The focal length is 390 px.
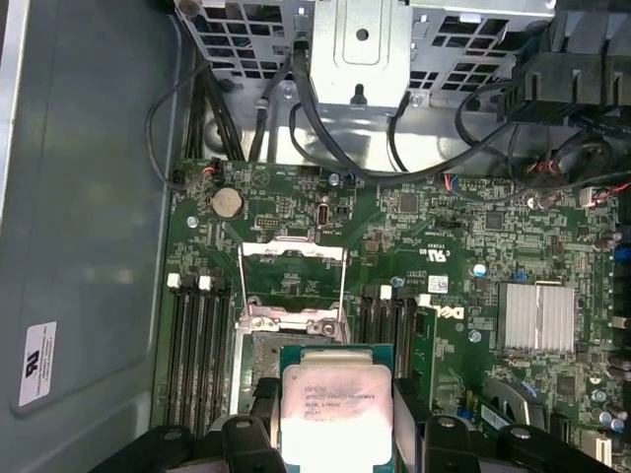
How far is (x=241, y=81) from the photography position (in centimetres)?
28.4

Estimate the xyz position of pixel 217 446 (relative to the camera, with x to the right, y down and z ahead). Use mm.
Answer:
(-26, 56, 105)

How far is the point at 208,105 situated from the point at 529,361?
0.285 m

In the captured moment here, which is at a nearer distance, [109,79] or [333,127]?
[109,79]

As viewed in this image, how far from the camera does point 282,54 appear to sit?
0.803 ft

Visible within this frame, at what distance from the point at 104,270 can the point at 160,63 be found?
13.4 centimetres

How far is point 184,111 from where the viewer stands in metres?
0.283

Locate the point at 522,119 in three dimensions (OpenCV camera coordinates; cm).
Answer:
(11.8, -6.8, 21.8)

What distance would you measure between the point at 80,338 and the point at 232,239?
11.1 centimetres

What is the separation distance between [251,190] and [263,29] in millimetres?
99

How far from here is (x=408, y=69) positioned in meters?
0.189

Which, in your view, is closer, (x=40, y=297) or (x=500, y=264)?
(x=40, y=297)

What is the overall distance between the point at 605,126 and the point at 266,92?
207mm

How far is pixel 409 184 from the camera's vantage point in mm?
267

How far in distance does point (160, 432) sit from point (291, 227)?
0.175 metres

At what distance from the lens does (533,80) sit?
0.637ft

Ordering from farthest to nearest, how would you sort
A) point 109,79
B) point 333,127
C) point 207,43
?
point 333,127 → point 207,43 → point 109,79

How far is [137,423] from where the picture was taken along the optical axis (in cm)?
25.1

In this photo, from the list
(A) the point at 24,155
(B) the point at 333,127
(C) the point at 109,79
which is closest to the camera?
(A) the point at 24,155

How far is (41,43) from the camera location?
130mm

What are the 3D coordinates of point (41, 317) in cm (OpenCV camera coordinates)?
(-10.5, 3.0, 15.0)

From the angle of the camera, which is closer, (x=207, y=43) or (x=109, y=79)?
(x=109, y=79)

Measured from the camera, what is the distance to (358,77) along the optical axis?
0.618 feet
